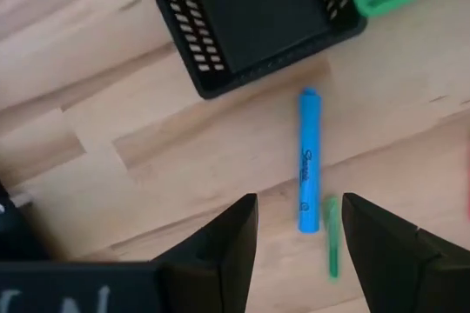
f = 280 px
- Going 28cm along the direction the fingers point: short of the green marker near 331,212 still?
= no
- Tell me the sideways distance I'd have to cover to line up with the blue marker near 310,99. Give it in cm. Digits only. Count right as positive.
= +1.5
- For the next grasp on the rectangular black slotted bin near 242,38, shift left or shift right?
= left
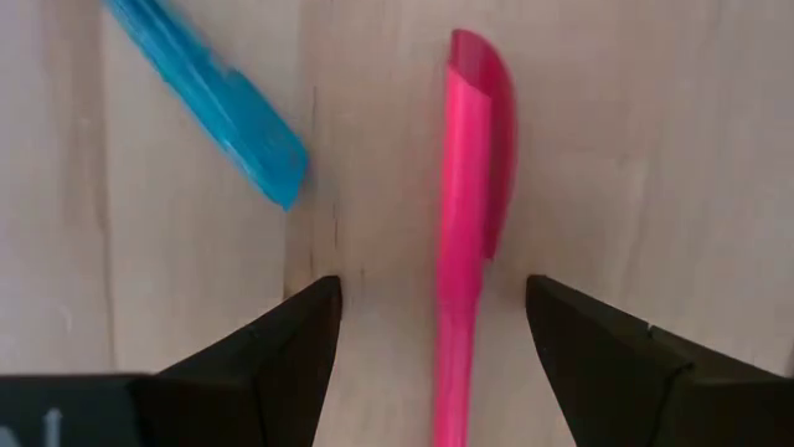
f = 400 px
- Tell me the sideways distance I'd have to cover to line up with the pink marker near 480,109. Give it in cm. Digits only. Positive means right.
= +0.9
